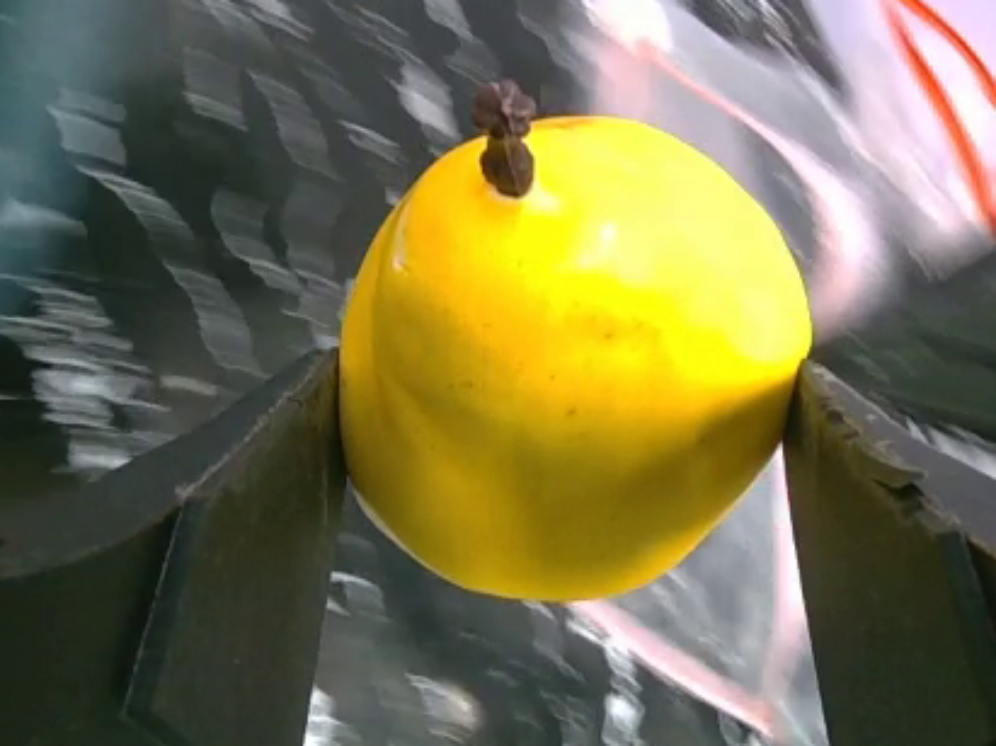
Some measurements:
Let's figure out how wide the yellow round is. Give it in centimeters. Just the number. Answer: 6.4
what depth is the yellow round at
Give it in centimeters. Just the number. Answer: 11.8
